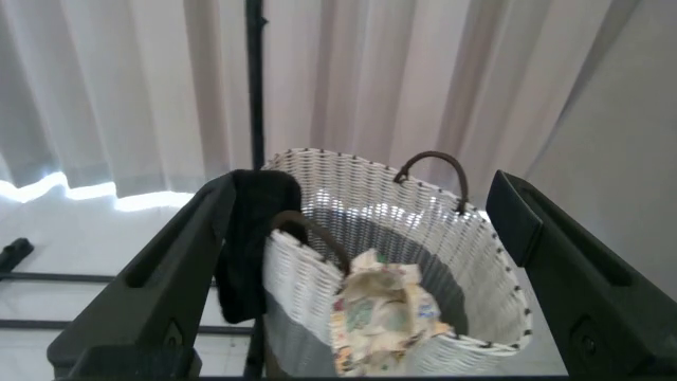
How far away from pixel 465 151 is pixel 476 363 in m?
0.953

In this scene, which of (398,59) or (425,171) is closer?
(398,59)

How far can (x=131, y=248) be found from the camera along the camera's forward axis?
3.387 feet

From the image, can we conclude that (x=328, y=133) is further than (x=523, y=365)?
Yes

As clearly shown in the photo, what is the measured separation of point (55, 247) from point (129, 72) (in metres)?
0.567

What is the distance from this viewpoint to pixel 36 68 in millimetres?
1054

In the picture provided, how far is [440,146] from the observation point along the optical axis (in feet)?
3.986

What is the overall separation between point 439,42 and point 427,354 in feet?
2.942

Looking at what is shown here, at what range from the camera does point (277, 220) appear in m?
0.449

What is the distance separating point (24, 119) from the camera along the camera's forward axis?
1.141 metres

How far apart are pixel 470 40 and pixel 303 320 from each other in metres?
0.947

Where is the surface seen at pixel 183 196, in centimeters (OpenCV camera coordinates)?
(-55.4, 2.4, 125.9)

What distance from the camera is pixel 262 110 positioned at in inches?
23.27

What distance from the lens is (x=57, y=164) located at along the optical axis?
4.090 ft

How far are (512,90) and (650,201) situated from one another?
0.495 m

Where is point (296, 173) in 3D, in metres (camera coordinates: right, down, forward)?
(-0.081, -0.035, 0.725)

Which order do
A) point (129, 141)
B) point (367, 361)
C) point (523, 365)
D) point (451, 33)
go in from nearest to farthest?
point (367, 361) < point (523, 365) < point (451, 33) < point (129, 141)

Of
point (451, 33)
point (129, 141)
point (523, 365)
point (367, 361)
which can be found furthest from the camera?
point (129, 141)

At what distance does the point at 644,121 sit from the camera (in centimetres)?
87.1

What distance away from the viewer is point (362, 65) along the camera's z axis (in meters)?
1.020

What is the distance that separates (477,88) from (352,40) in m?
0.439

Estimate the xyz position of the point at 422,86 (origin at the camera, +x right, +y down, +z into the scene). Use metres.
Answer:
(0.274, -0.325, 1.080)
